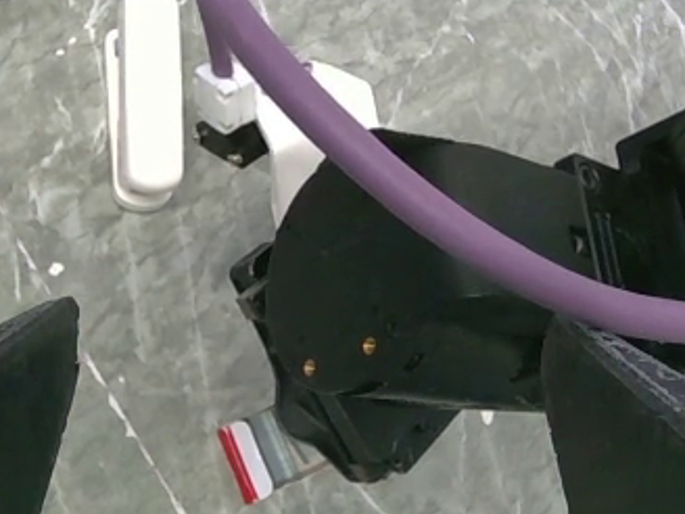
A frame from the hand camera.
Question: is the spot at pixel <44, 151> closer than 20 centimetres to the camera
Answer: No.

Question: closer to camera: the spot at pixel <462, 74> or the spot at pixel <270, 466>?
Answer: spot at pixel <270, 466>

Question: How far are the spot at pixel <44, 151> and the spot at pixel <270, 466> from each other, in cm? A rough figure will do.
Answer: 19

Question: please estimate depth for the spot at pixel <30, 97>
I need it in cm. A rough figure will do.
Answer: 41

Question: Looking at this photo, is the spot at pixel <581, 226> farther from the camera than the spot at pixel <318, 416>?
Answer: No.

Question: What's the range from the camera to the spot at pixel <583, 285>, in cm? A rough figure will do.
Answer: 13

Question: I want to know how far the spot at pixel <583, 285> is from the spot at pixel <581, 226>. I need it in cm. A rough figure will do.
Answer: 6

